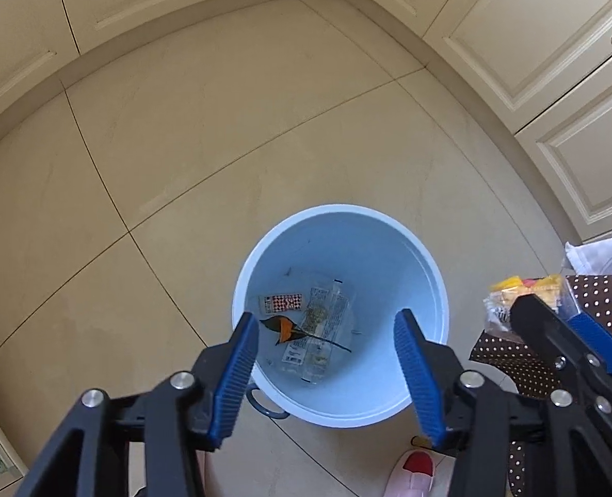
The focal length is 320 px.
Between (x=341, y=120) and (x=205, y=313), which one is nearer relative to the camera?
(x=205, y=313)

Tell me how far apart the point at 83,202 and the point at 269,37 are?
632 millimetres

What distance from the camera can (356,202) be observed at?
2.119 feet

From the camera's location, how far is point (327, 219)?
1.163 ft

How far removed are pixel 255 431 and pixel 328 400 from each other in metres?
0.216

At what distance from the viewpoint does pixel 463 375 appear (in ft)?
0.241

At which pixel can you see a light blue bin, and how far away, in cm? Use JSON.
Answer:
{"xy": [415, 265], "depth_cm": 36.8}

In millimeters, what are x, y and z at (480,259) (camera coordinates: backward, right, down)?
(-682, 416, 29)

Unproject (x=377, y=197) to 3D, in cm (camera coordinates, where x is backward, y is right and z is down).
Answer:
(-66.0, 15.3, -10.8)

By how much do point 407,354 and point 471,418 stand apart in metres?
0.039

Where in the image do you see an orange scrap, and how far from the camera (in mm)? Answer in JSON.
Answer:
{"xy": [284, 329], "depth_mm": 517}

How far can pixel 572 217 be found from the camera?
2.273 ft

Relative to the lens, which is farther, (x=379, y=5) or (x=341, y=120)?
(x=379, y=5)

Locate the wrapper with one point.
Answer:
(528, 290)

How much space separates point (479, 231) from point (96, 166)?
0.889 m

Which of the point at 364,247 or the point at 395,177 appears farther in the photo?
the point at 395,177

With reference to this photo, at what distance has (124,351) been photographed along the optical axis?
0.473 m

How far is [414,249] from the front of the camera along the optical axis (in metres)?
0.357

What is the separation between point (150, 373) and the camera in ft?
1.556

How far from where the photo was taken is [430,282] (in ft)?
1.168
